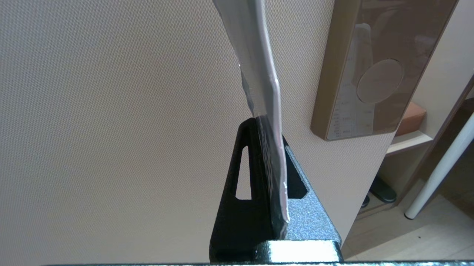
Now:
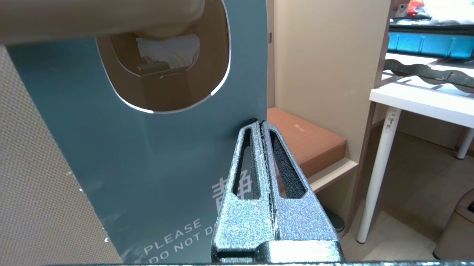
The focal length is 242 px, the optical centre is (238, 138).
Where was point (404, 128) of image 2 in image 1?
out of view
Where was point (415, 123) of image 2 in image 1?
out of view
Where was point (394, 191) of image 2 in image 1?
[458, 179]
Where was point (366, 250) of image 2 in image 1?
[413, 226]
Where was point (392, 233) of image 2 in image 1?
[446, 217]
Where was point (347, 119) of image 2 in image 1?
[435, 90]
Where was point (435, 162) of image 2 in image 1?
out of view
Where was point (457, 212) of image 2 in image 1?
out of view
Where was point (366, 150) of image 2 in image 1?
[446, 126]
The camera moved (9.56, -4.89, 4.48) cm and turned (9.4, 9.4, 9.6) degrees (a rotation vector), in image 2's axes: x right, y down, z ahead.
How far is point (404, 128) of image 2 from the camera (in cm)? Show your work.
In image 1: out of view, so can't triangulate
Depth by eye ≈ 184.2 cm
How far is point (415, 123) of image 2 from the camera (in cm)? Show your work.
In image 1: out of view, so can't triangulate
Depth by eye ≈ 177.2 cm
